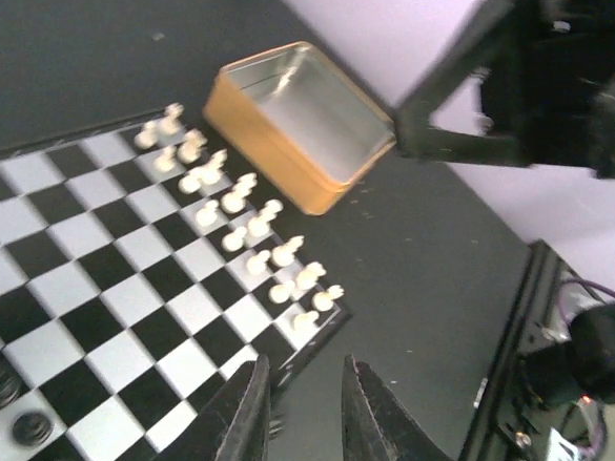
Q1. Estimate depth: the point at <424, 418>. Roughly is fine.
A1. approx. 386 mm

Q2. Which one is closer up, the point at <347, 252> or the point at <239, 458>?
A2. the point at <239, 458>

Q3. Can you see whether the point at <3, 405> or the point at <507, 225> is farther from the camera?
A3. the point at <507, 225>

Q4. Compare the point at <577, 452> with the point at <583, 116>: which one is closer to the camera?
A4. the point at <583, 116>

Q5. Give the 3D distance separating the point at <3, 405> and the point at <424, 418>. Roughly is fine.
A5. approx. 334 mm

